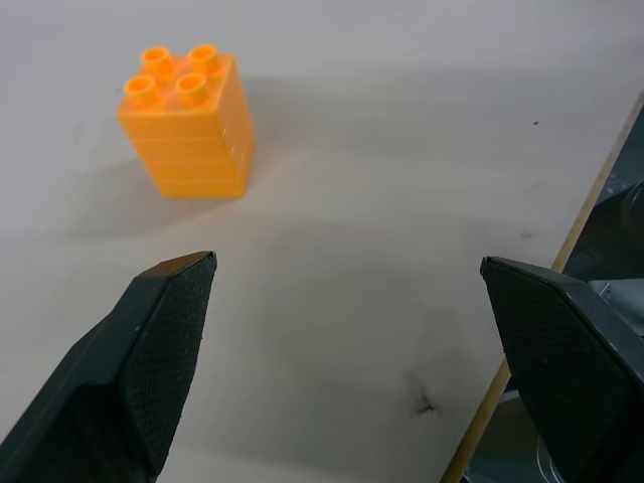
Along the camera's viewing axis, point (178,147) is 0.130 m out.
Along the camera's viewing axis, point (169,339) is 0.071 m out.
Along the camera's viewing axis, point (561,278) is 0.078 m out.
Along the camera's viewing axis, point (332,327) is 0.114 m out.
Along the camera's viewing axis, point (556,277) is 0.079 m out.
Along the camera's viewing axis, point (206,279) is 0.095 m out.
